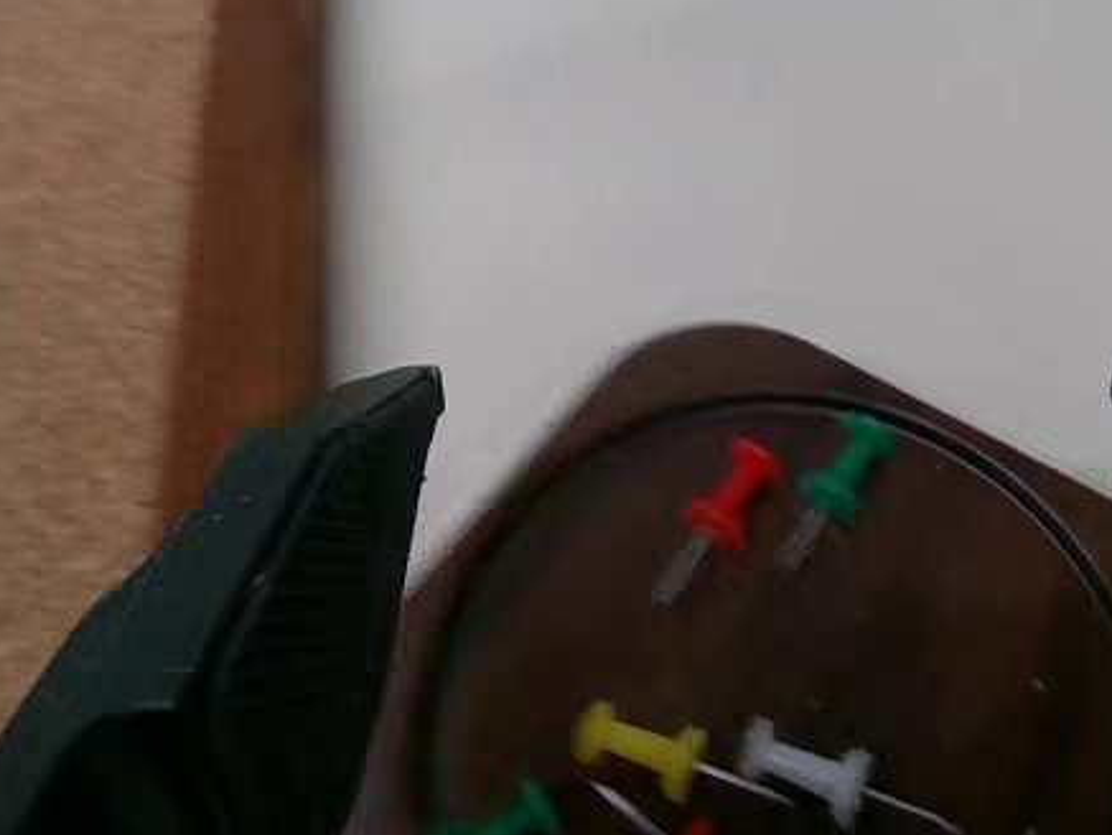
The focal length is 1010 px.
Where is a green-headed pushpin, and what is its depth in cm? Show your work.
Position in the image: (830, 490)
Edge pixels: (794, 565), (870, 418)
Size in pixels = sqrt((870 - 794)**2 + (565 - 418)**2) = 165 px
True size ~ 2.3 cm
Depth = focal length * true size / size in pixels = 1010 * 2.3 / 165 = 14.1 cm
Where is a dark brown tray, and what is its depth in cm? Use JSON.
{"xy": [942, 637], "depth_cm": 12.4}
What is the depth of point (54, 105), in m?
0.19
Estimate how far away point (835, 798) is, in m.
0.12
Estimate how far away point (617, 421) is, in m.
0.14
